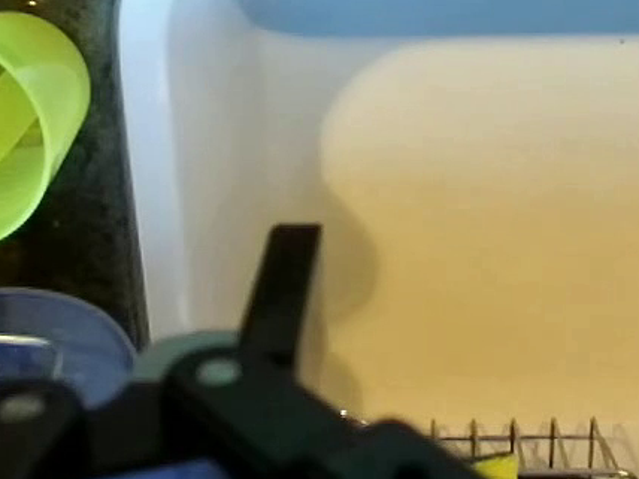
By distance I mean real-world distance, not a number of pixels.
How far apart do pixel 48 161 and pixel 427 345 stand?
0.409m

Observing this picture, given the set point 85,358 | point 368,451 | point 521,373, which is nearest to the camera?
point 368,451

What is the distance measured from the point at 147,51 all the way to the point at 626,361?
417mm

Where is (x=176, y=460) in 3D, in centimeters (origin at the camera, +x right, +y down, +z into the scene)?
(-1.4, 2.2, 11.5)

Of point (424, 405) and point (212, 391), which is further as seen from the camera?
point (424, 405)

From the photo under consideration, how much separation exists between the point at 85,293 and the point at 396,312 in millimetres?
276

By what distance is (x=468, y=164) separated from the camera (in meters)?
0.683

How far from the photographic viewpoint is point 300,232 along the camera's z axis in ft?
0.498

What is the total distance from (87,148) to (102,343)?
83mm

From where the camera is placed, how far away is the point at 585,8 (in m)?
0.642

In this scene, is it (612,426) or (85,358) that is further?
(612,426)

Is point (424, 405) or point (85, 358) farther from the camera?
point (424, 405)

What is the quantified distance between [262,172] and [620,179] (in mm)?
230

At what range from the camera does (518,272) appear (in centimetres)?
71.1

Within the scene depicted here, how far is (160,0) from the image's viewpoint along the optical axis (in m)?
0.462

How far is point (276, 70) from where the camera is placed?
0.646 m

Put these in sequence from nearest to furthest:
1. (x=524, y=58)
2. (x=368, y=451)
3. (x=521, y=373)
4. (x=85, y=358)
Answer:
(x=368, y=451), (x=85, y=358), (x=524, y=58), (x=521, y=373)

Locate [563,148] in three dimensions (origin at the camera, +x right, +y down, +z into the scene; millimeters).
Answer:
(154, -57, 680)

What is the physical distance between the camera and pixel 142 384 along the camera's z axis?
0.124 m

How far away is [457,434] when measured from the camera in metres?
0.749

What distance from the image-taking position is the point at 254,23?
2.031ft

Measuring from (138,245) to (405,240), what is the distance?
0.812 ft

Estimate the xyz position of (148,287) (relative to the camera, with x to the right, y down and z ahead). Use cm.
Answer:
(-7.7, 2.1, 50.7)
